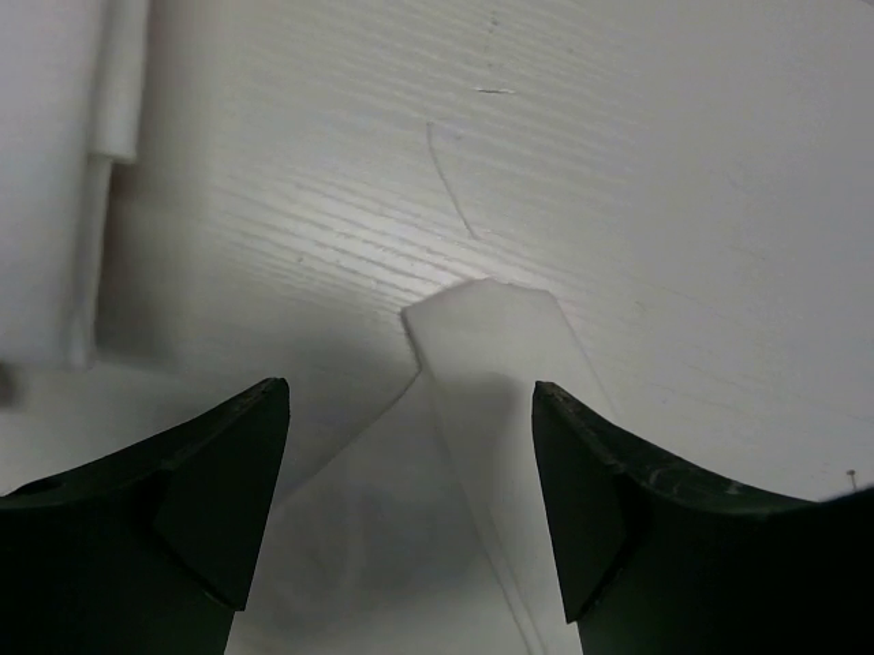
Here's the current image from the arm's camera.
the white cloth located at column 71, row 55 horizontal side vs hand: left
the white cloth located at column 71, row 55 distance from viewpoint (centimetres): 9.3
